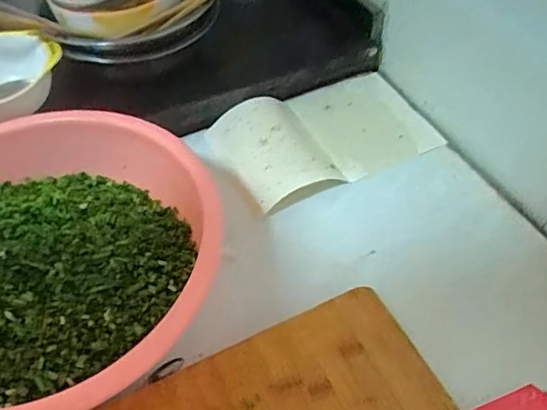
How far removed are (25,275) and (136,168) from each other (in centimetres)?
14.3

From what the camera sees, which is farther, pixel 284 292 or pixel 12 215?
pixel 284 292

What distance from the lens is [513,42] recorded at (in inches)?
22.07

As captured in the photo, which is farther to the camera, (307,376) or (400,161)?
(400,161)

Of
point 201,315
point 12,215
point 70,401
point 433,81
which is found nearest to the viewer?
point 70,401

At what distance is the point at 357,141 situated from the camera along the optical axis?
0.599 m

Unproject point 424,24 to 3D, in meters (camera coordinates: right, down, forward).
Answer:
(0.160, -0.190, 0.584)

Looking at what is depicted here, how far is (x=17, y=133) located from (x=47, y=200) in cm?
9.5

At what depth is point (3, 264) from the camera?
1.408ft

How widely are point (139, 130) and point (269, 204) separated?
0.144m

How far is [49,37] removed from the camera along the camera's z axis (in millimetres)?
561

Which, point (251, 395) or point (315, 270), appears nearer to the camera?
point (251, 395)

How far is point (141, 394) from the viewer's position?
0.429 metres

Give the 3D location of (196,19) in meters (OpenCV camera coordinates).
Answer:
(-0.078, -0.188, 0.562)

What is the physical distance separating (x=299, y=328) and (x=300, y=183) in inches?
6.37

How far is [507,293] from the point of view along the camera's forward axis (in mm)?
516

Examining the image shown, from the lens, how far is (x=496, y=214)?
0.544 metres

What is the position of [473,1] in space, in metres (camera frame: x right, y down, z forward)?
(0.191, -0.194, 0.530)

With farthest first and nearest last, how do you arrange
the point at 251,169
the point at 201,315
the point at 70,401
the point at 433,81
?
the point at 433,81
the point at 251,169
the point at 201,315
the point at 70,401

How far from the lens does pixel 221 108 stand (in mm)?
621

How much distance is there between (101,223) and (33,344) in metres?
0.110

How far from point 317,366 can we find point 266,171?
0.701 ft

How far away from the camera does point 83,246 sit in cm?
45.0
